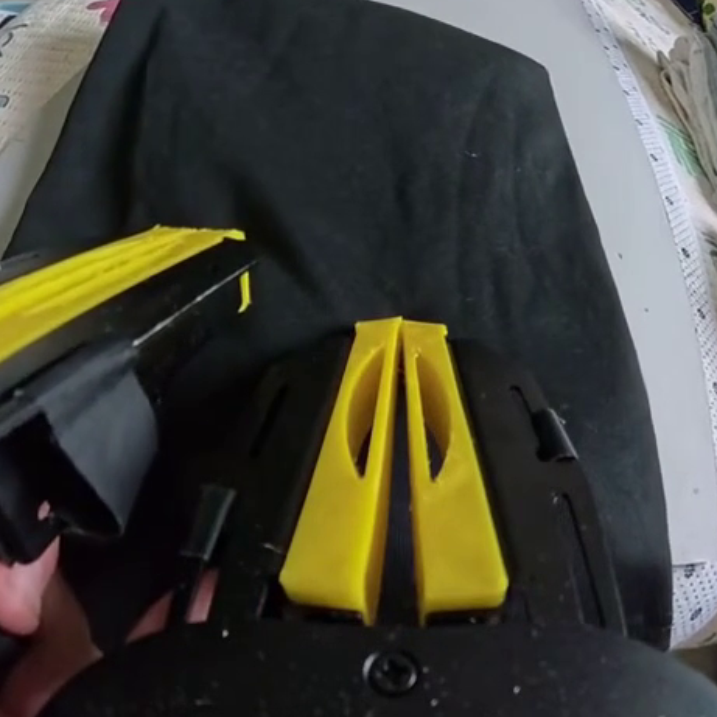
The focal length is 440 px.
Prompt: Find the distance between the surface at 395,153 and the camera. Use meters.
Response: Around 0.189 m.

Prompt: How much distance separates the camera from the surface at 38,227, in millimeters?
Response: Around 131 mm.

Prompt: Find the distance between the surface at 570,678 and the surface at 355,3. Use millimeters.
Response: About 303 mm, straight-line.

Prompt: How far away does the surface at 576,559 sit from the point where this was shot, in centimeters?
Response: Looks like 6.1 cm.

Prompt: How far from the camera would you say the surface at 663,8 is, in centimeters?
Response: The surface at 663,8 sits about 82.2 cm away.

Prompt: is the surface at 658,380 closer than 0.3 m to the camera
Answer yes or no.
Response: yes

